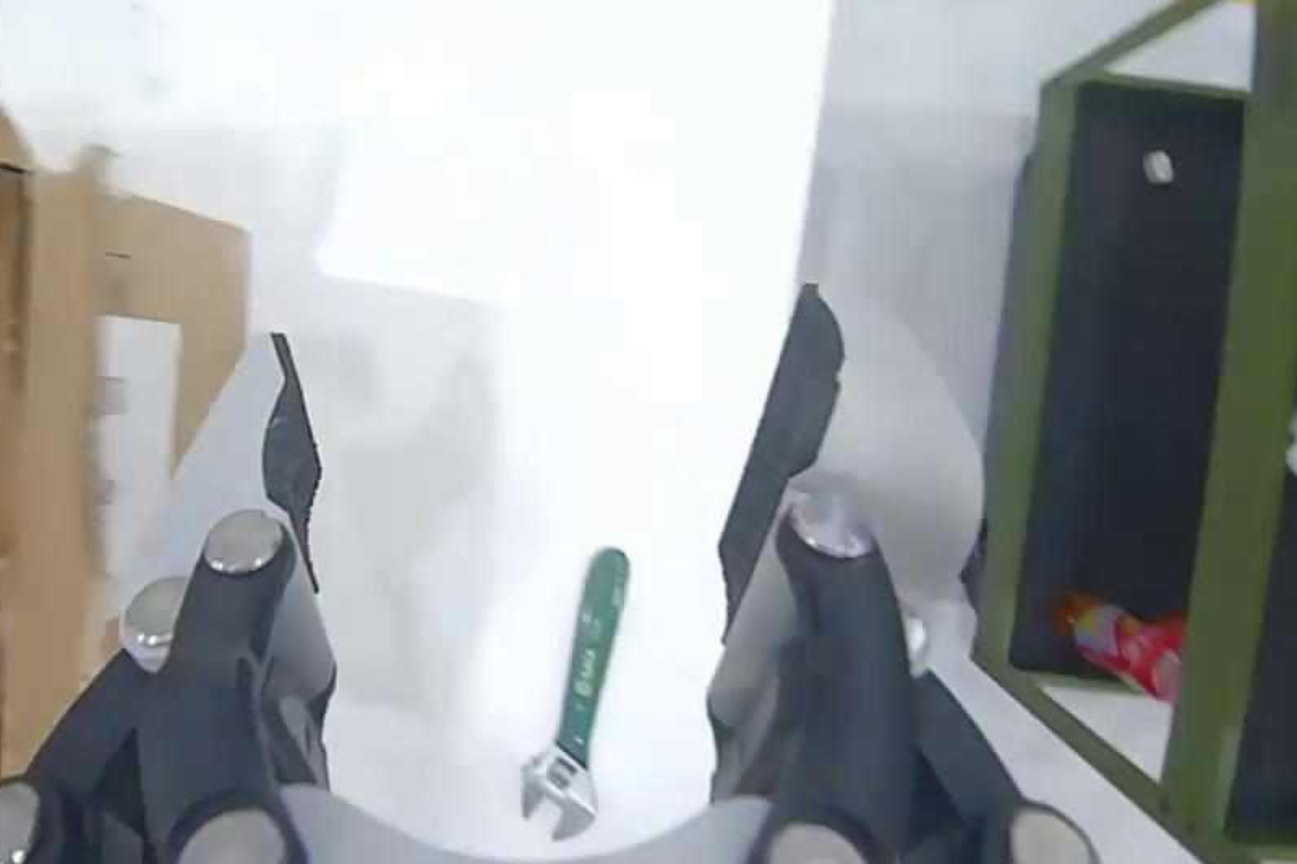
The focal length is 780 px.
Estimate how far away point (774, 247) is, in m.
0.393
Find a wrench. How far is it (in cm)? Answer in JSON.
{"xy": [576, 688], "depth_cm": 40.4}
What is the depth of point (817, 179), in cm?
99.6
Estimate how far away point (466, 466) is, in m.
0.417
